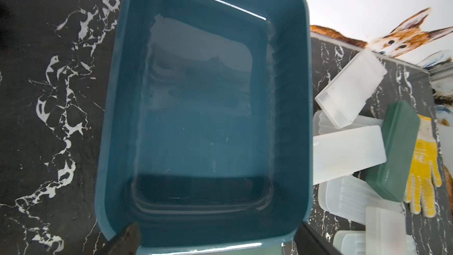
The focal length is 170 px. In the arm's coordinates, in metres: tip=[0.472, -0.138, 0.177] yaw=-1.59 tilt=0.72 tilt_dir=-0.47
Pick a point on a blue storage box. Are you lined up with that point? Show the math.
Blue storage box: pixel (204, 167)
Spot straight below the gripper: (178, 191)
Offset right in the picture ≈ 0.036 m
Offset up in the picture ≈ 0.031 m
Picture right, in the arm's axes = (cos(yaw), sin(yaw)) = (cos(-1.59), sin(-1.59)) = (-0.019, -1.000)
Picture up, in the arm's axes = (-sin(yaw), cos(yaw)) = (1.000, -0.019)
Move = offset right * picture right + offset up * picture up = 0.036 * (-0.019, -1.000) + 0.031 * (1.000, -0.019) = (0.030, -0.037) m
New position = tip + move = (0.472, -0.138) + (0.030, -0.037) = (0.502, -0.175) m
Distance to move = sqrt(0.030^2 + (-0.037)^2) = 0.048 m
Lined up (within 0.02 m)? 0.048 >= 0.02, so no
